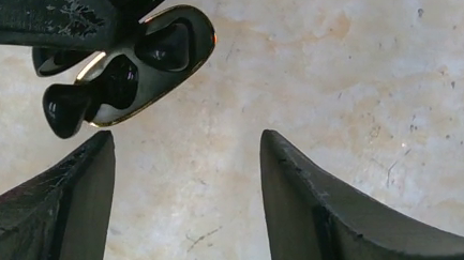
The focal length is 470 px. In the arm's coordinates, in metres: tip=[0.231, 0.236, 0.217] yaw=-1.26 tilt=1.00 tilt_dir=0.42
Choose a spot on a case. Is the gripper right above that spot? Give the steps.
Case: at (148, 55)
Spot straight below the gripper: (237, 137)
Error right in the image ≈ -0.011 m
Error up in the image ≈ 0.027 m
Image right, in the arm's axes = (cos(yaw), sin(yaw)) = (cos(-1.26), sin(-1.26)) = (0.306, -0.952)
Image up, in the arm's axes = (-sin(yaw), cos(yaw)) = (0.952, 0.306)
Move = error right * image right + error up * image up = -0.011 * (0.306, -0.952) + 0.027 * (0.952, 0.306) = (0.022, 0.019) m
Goal = tip + move = (0.231, 0.236) + (0.022, 0.019) = (0.253, 0.255) m
Distance to move = sqrt(0.022^2 + 0.019^2) = 0.029 m
Lined up (within 0.02 m)? 0.029 >= 0.02, so no
